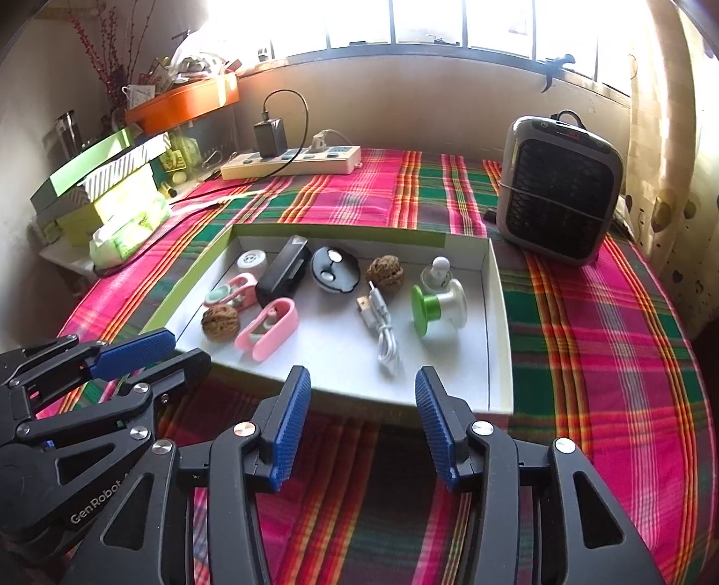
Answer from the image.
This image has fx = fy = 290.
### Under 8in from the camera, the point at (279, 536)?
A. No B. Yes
B. Yes

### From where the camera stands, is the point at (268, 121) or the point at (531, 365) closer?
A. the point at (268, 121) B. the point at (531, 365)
B. the point at (531, 365)

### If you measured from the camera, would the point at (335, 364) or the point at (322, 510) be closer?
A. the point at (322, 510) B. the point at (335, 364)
A. the point at (322, 510)

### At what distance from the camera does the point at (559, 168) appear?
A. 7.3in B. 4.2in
A. 7.3in

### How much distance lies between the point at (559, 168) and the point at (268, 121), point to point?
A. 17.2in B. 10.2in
A. 17.2in

